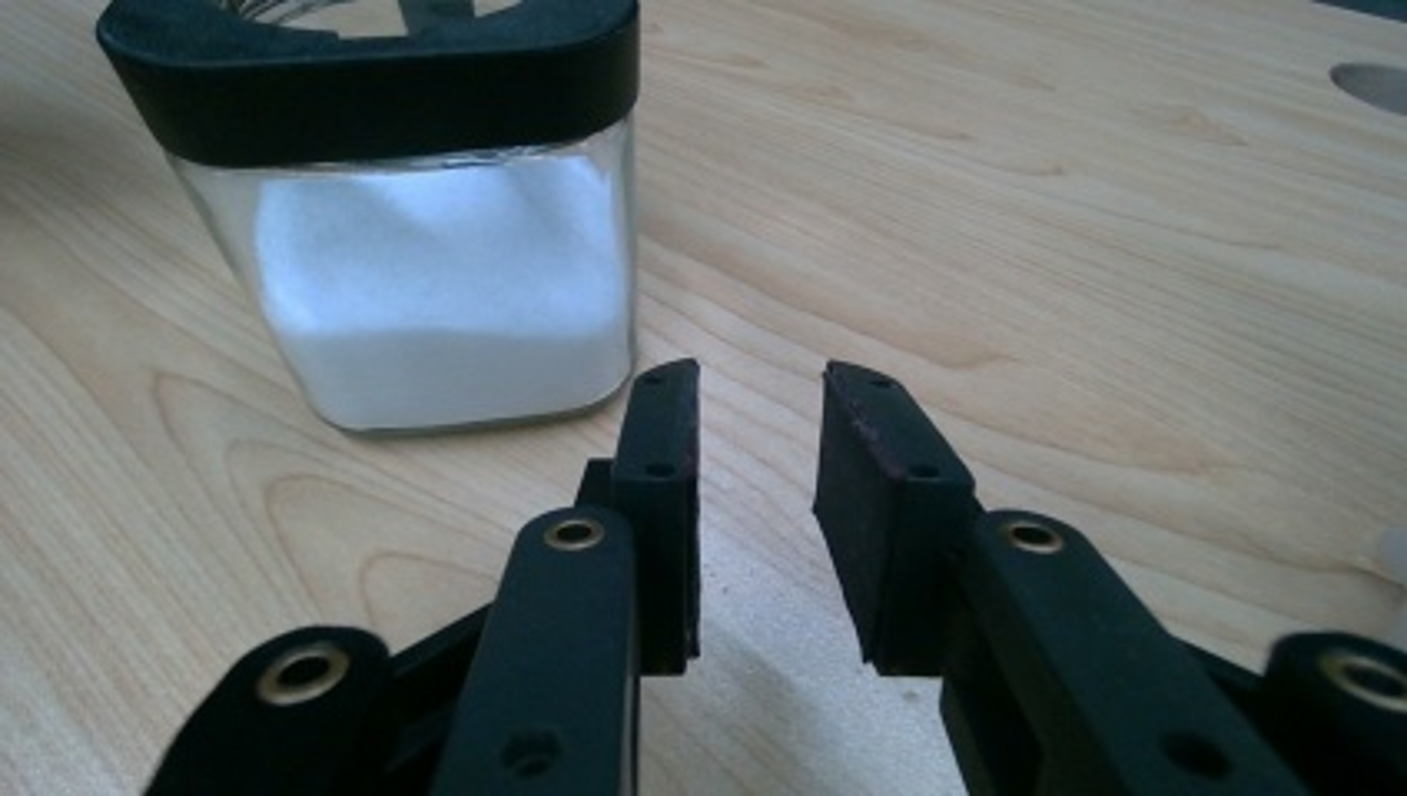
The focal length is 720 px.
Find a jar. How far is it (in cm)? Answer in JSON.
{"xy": [403, 167], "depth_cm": 10.4}
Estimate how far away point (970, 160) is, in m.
0.237
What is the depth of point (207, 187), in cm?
10.3
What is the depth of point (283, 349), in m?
0.134
